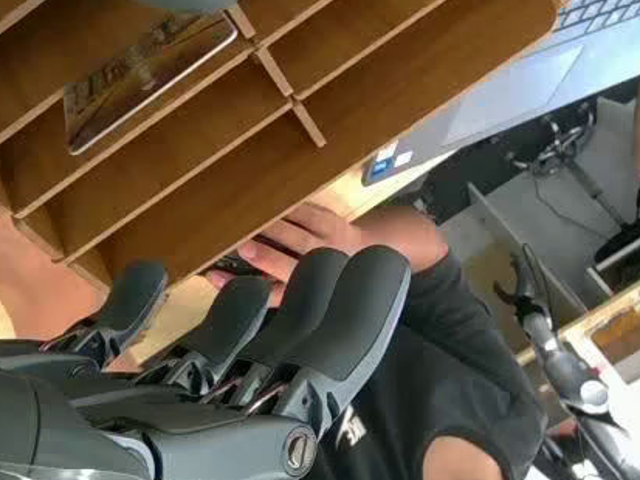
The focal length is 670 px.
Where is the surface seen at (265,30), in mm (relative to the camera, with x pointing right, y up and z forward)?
(-17, 66, 208)

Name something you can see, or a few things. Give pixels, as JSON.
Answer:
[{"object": "card", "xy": [147, 81]}]

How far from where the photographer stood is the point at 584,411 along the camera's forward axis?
179.1cm

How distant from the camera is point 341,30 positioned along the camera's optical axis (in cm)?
22.8

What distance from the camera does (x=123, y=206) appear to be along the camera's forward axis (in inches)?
8.93

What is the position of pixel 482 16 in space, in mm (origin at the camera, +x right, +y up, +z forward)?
(58, 81, 248)

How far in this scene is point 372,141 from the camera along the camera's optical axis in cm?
24.3

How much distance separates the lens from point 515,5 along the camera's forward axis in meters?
0.246

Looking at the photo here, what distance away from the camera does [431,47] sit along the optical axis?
24.9 centimetres

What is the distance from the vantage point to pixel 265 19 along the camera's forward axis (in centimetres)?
20.9

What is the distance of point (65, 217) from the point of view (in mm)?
232
